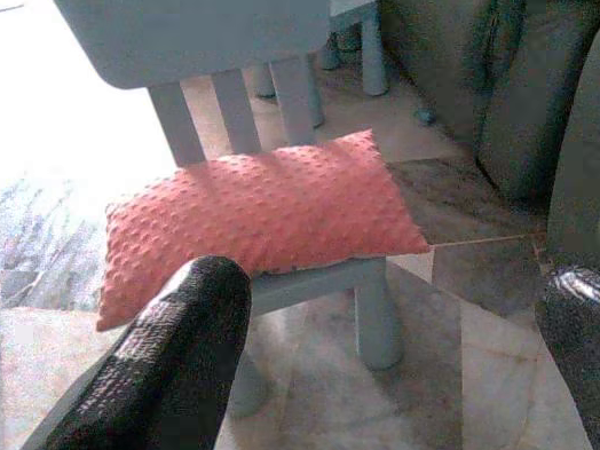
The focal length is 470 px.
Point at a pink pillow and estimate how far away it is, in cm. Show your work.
Position in the image: (290, 208)
Edge pixels: (107, 257), (395, 186)
Apparent size = sqrt((395 - 107)^2 + (257 - 186)^2) = 297 px
Actual size ≈ 39.6 cm
Distance from the camera = focal length * actual size / apparent size = 470 * 39.6 / 297 = 62.7 cm
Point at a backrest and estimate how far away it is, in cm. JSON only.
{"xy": [152, 33], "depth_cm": 63.0}
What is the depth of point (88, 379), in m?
0.062
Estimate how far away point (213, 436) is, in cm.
8.3
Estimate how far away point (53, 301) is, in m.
1.014
